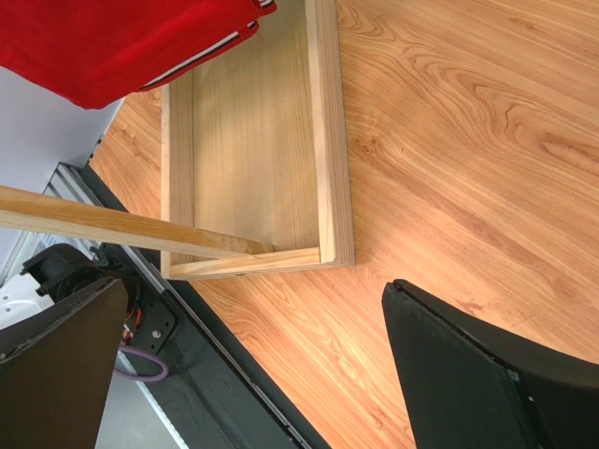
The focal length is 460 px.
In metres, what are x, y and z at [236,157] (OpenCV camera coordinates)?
(-0.083, -0.087, 0.594)

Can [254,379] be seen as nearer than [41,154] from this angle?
Yes

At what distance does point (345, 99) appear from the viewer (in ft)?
1.753

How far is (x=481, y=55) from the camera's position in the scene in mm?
471

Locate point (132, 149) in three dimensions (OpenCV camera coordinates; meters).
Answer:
(-0.262, -0.118, 0.703)

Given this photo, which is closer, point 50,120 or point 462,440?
point 462,440

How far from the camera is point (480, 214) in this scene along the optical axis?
1.471 feet

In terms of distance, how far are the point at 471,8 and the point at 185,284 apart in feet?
1.510

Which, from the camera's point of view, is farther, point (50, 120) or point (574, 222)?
point (50, 120)

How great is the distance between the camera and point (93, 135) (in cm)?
79.4

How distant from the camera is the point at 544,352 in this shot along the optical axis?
0.293 ft

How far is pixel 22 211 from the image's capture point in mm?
274

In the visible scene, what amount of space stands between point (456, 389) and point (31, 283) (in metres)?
0.533

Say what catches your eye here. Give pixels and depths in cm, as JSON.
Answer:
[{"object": "table", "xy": [527, 185], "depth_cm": 43.3}]

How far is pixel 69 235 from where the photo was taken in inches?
13.31

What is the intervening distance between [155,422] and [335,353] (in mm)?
280

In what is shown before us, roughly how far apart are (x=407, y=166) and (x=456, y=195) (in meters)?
0.058

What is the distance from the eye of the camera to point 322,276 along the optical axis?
0.516 m
